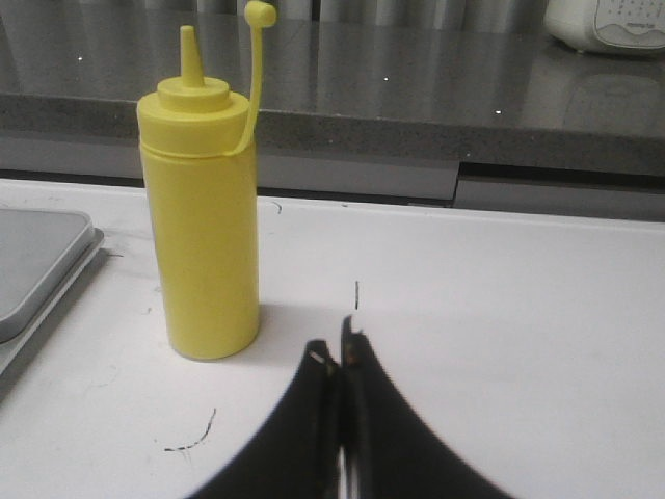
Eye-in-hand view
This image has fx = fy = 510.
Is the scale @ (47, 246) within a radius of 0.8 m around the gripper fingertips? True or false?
True.
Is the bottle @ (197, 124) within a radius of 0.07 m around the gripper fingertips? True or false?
False.
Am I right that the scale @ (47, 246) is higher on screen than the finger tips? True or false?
True.
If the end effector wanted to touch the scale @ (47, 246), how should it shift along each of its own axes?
0.211 m left, 0.068 m down, 0.252 m forward.
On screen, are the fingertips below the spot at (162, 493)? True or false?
False.
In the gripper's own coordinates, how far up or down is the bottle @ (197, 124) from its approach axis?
0.034 m up.
